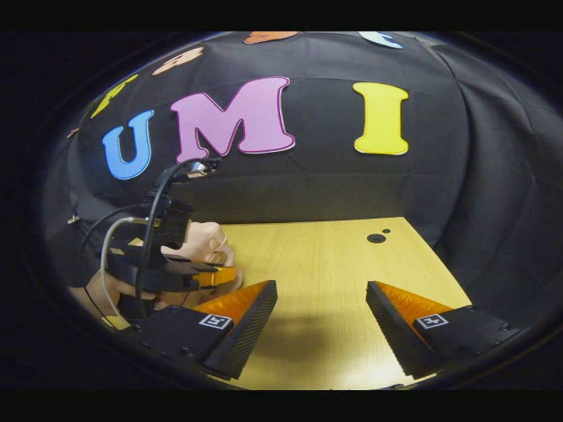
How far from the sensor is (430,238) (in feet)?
1.866

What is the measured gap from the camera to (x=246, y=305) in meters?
0.107

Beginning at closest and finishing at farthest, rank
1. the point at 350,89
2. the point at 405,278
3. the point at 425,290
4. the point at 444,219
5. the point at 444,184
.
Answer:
the point at 425,290, the point at 405,278, the point at 350,89, the point at 444,184, the point at 444,219

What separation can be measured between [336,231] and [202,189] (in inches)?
17.93

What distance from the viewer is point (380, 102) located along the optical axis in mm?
375

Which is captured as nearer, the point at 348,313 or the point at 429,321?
the point at 429,321

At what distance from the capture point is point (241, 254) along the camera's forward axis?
0.499m

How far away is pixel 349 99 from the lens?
39.0 centimetres

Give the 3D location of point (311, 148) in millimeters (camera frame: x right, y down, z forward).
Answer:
(74, -190, 470)

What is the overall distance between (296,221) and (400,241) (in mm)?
341

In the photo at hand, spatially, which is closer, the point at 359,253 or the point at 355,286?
the point at 355,286

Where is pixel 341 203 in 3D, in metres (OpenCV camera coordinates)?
(0.181, -0.028, 0.550)

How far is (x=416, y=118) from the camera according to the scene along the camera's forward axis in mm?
374

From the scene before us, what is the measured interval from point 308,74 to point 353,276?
0.584 metres

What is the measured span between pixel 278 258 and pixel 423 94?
0.700 m

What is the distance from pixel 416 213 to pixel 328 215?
1.051 feet

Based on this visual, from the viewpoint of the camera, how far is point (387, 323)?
0.082 m

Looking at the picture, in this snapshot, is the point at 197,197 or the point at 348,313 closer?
the point at 348,313

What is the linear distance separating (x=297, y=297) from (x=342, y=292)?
0.090 meters

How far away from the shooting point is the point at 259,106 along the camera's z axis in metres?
0.427

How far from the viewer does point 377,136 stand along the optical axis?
16.71 inches

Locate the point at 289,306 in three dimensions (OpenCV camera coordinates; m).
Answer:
(0.007, 0.205, 0.314)

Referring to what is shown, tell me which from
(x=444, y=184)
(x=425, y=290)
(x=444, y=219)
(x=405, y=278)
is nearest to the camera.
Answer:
(x=425, y=290)
